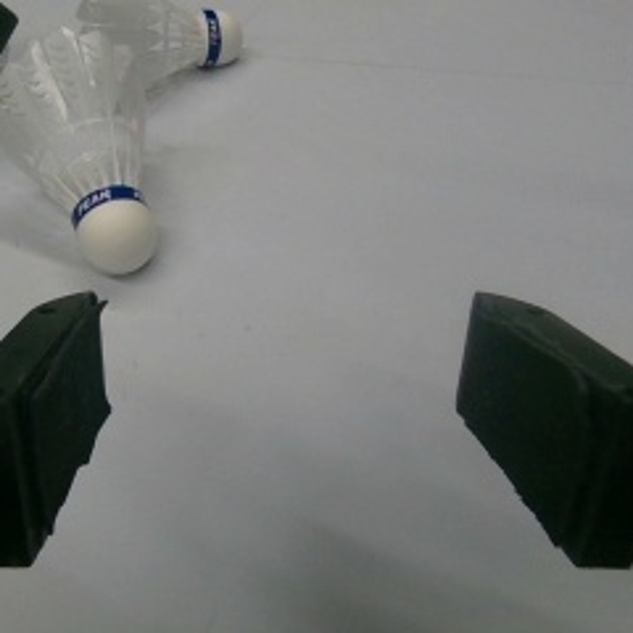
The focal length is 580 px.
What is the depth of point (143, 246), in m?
0.183
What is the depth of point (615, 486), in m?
0.071
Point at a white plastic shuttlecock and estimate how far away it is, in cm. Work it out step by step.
Location: (64, 101)
Opposite edges: (42, 188), (143, 111)
Apparent size = √((143 − 42)² + (188 − 111)²) = 127 px
Real size ≈ 4.4 cm
Distance from the camera = focal length × real size ÷ apparent size = 580 × 4.4 ÷ 127 = 20.1 cm
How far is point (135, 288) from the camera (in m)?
0.188
